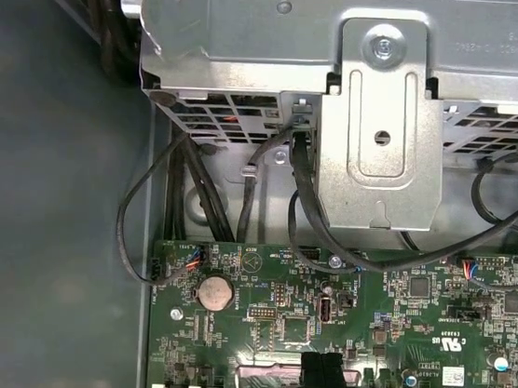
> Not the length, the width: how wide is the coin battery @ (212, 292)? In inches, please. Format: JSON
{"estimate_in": 0.8}
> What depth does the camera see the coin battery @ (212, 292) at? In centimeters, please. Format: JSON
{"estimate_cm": 21.7}
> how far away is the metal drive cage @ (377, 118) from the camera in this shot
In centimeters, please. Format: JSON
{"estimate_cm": 14.5}
